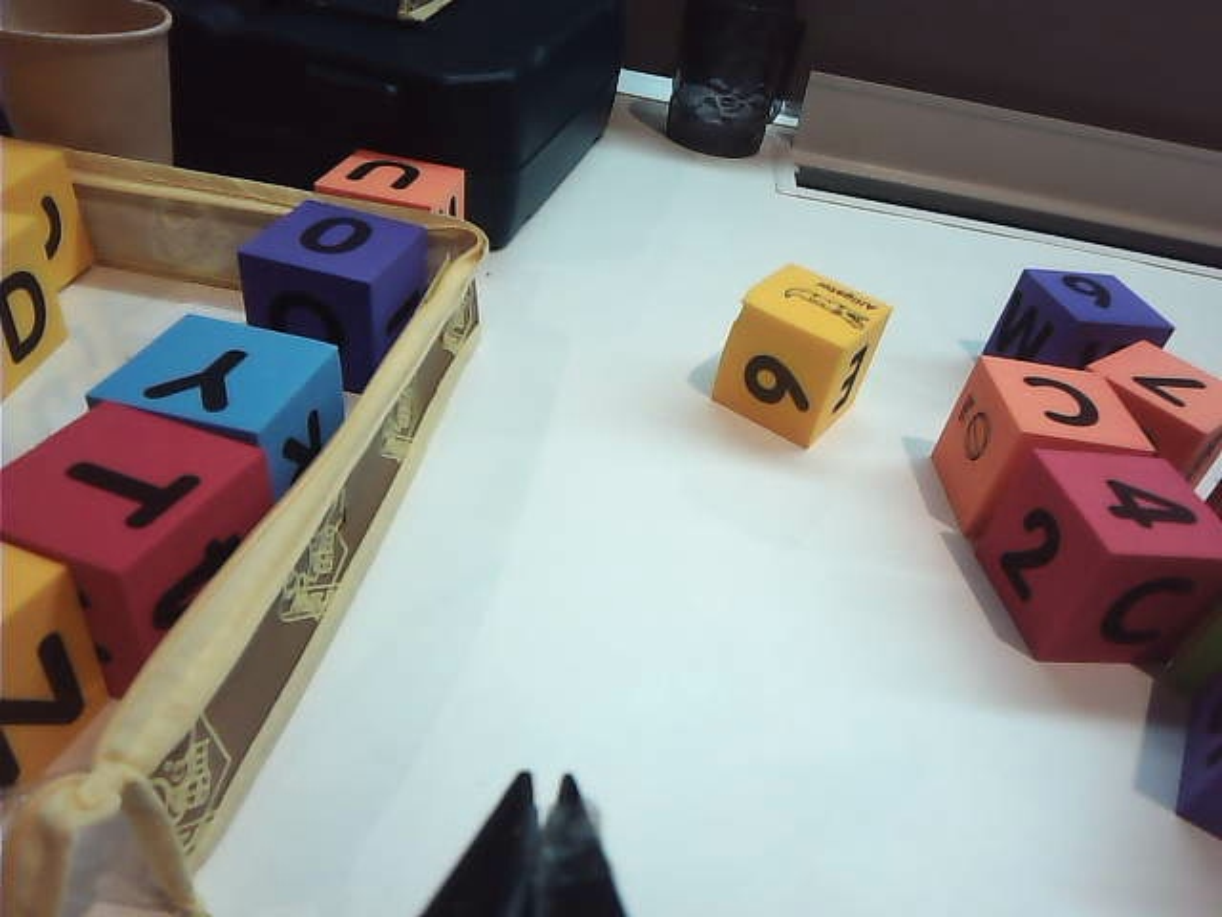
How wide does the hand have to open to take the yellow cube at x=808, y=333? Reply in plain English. The width across the yellow cube at x=808, y=333 works out to 59 millimeters.
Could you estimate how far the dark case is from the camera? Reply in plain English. By my estimate, the dark case is 404 millimeters from the camera.
